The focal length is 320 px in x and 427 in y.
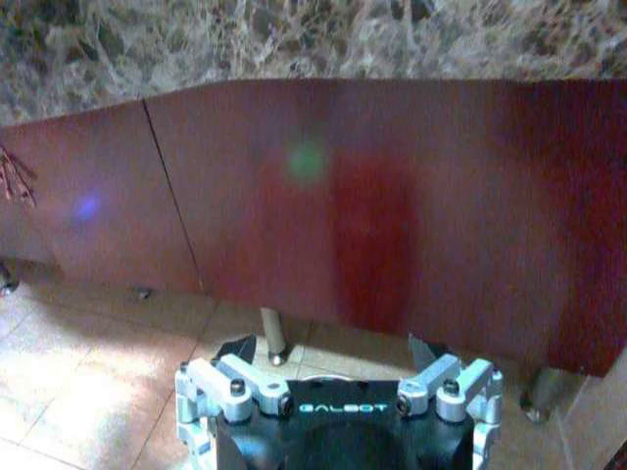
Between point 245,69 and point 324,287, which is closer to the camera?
point 245,69

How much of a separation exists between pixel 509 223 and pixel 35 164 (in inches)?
35.19

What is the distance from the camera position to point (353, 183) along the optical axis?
0.490m

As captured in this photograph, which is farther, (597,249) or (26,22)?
(597,249)

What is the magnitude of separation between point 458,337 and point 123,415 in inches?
30.81

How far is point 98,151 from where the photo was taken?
1.934 ft

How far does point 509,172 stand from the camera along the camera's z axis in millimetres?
422

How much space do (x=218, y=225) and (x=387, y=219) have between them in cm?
31.5

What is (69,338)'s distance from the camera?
3.097 feet

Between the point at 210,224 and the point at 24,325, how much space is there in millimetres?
834

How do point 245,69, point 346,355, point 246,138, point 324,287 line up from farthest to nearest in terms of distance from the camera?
point 346,355
point 324,287
point 246,138
point 245,69

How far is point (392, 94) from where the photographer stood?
0.407 metres

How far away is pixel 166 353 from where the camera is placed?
883 mm

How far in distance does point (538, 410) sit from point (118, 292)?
1208mm

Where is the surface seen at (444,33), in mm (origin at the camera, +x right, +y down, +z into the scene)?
(132, -163, 329)

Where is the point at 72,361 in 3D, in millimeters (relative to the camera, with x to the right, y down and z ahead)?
(-688, 251, 889)

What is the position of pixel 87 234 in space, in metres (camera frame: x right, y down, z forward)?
(-0.531, -0.014, 0.730)

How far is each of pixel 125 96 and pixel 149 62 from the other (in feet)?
0.152

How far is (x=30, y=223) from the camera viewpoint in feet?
2.512

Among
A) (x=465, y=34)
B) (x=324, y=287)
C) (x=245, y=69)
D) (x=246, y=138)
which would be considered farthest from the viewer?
(x=324, y=287)

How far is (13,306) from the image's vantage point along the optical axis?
104.6 centimetres

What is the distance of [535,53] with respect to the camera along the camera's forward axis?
1.037ft

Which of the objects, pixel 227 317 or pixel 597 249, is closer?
pixel 597 249
